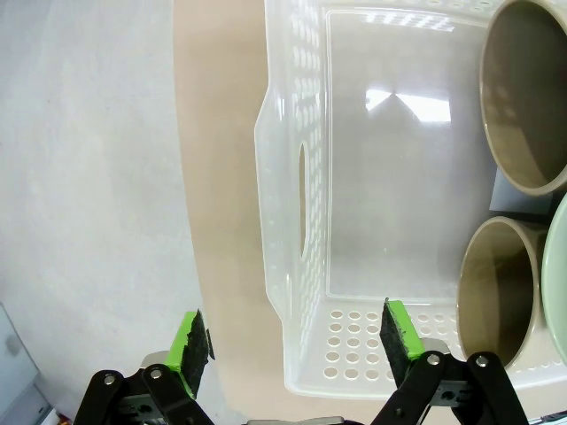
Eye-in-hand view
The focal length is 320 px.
Distance from the spot at (135, 158) to the basket floor at (390, 177), in centimetres? Answer: 100.6
Distance from the spot at (432, 142) to the spot at (78, 391), in centimetres? Answer: 253.8
Distance from the spot at (251, 244) to the spot at (196, 224), in centimetres? Answer: 4.6
Distance from the spot at (260, 54) to the spot at (261, 65), in centimetres? Answer: 0.8
The spot at (261, 65) further away than the spot at (78, 391)? Answer: no
Which is the more distant of the basket floor at (390, 177) and the spot at (196, 224)? Answer: spot at (196, 224)
